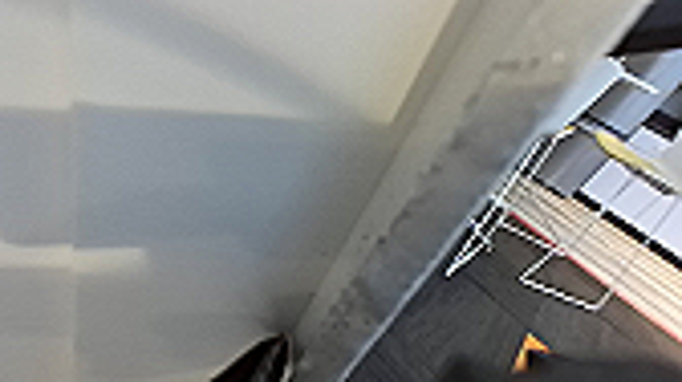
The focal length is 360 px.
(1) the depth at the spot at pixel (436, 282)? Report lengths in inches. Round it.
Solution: 68 inches
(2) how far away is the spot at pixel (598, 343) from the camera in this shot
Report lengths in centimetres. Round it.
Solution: 185 centimetres
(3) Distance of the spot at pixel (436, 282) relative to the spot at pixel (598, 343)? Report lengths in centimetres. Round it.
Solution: 94 centimetres
